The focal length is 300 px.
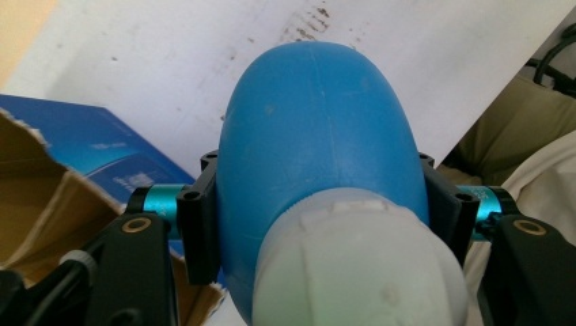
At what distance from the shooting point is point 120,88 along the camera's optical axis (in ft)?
1.223

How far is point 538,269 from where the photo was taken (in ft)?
0.198

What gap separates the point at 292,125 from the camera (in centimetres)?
8.2

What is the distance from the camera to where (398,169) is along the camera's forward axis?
0.277ft

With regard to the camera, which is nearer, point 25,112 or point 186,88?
point 25,112

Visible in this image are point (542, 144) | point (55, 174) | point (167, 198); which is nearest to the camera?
point (167, 198)

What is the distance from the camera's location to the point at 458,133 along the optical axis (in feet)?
1.235

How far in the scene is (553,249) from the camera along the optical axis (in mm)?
66

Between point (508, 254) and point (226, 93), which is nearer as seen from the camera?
point (508, 254)

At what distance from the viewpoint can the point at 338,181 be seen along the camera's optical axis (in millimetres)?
76

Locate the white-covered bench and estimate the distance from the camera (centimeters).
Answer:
(170, 61), 36.8 centimeters

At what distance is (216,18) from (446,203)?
1.184 feet

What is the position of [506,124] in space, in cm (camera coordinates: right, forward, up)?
(37.5, 50.4, 6.7)

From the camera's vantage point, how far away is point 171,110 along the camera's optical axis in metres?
0.376

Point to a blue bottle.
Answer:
[319,136]

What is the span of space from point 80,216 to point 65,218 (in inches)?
1.32

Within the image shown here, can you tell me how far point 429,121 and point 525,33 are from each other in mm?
155

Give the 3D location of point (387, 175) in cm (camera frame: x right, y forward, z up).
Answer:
(2.7, 8.1, -0.4)

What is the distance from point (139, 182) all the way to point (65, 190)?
0.190ft
